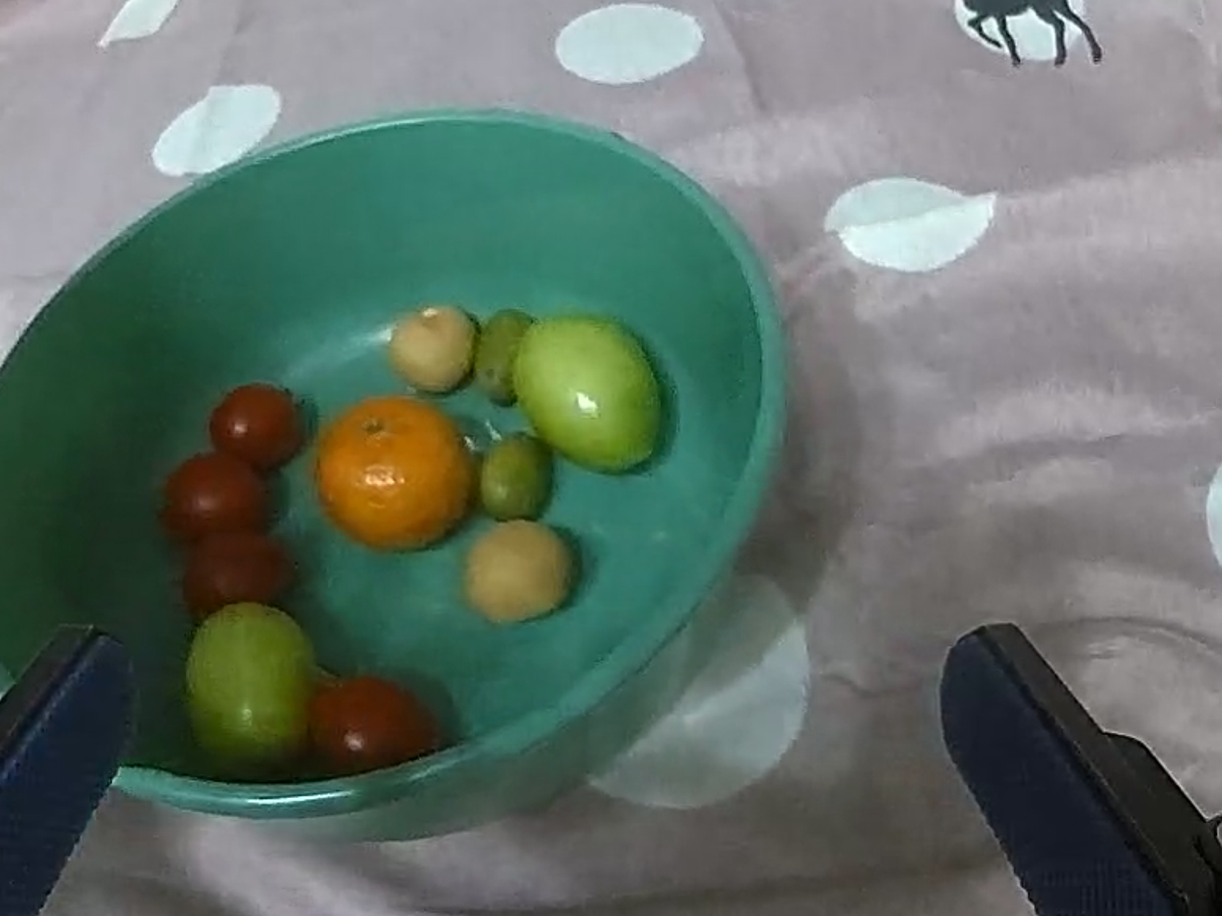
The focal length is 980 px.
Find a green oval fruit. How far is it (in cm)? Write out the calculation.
Pixel: (590, 391)
Edge pixels: (588, 317), (588, 467)
Span in the image = 467 − 317 = 150 px
Real span ≈ 4.1 cm
Distance = focal length × real span / span in the image = 980 × 4.1 / 150 = 26.8 cm
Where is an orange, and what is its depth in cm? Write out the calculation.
Pixel: (396, 470)
Edge pixels: (316, 473), (475, 473)
Span in the image = 475 − 316 = 159 px
Real span ≈ 4.3 cm
Distance = focal length × real span / span in the image = 980 × 4.3 / 159 = 26.5 cm
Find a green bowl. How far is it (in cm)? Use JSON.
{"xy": [283, 271], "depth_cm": 30.5}
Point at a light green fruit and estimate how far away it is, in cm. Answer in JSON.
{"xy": [248, 677], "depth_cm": 21.6}
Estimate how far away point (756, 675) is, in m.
0.229
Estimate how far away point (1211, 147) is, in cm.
32.4
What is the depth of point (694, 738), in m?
0.220
